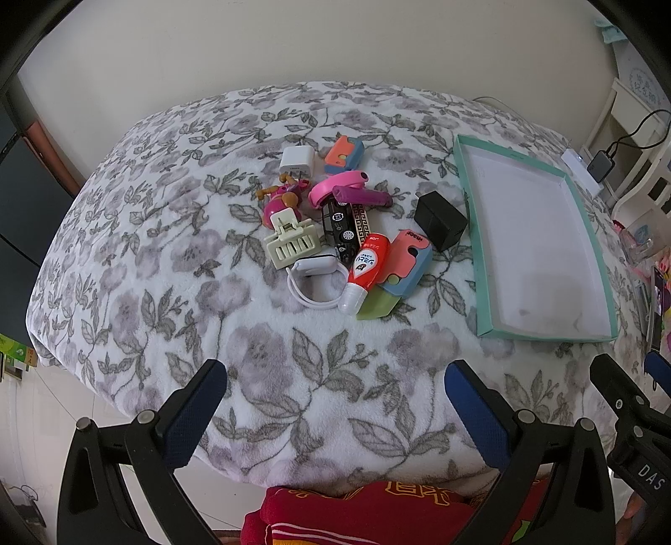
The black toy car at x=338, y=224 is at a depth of 9.7 inches.
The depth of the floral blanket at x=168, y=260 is 11.0 inches.
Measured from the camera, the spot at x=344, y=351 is 8.9 inches away.
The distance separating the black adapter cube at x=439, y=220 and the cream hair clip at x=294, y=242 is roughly 5.7 inches.
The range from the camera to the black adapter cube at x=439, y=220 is 9.2 inches.
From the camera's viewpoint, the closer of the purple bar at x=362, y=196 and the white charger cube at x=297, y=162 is the purple bar.
